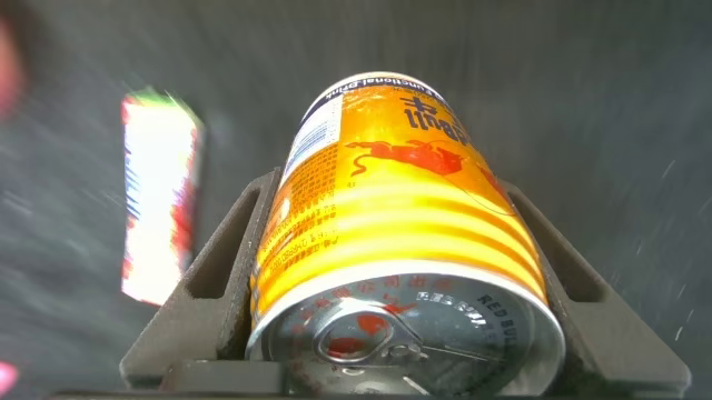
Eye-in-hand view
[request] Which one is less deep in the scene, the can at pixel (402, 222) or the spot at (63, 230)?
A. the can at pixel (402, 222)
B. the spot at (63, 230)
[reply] A. the can at pixel (402, 222)
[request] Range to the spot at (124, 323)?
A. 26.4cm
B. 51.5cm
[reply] A. 26.4cm
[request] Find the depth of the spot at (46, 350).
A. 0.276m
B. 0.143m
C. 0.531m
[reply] A. 0.276m
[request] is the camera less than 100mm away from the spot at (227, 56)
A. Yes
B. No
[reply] B. No
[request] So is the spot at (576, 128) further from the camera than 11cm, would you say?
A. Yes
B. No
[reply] A. Yes
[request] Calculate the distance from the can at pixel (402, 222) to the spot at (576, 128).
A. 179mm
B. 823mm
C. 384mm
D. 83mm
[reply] A. 179mm
